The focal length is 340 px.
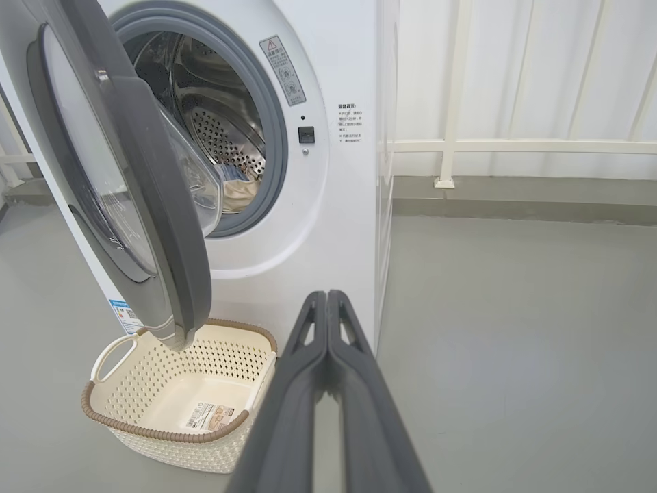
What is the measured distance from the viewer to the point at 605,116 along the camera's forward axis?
105.7 cm

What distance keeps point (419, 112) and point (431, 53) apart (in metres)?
0.184

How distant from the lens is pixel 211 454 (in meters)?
0.415

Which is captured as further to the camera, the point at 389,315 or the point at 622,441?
the point at 389,315

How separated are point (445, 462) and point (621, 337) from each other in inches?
18.49

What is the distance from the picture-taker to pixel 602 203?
1081 mm

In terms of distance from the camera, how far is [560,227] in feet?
3.596

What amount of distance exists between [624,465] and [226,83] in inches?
37.47

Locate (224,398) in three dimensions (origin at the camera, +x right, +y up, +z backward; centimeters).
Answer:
(-19.1, -27.7, -60.4)

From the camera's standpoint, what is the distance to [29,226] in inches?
55.97

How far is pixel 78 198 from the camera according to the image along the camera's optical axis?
19.87 inches

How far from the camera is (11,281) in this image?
1.030m

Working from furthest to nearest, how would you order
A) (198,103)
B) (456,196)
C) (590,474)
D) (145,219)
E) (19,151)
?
(19,151), (456,196), (198,103), (590,474), (145,219)

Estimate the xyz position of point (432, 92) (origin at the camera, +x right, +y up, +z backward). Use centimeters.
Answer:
(34.7, 51.6, -113.5)

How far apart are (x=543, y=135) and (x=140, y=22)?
1204 millimetres

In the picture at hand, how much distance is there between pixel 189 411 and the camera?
0.583 m

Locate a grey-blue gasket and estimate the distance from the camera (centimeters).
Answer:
(276, 137), 43.9 centimeters

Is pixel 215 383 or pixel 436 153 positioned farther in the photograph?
pixel 436 153

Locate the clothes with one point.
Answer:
(235, 192)
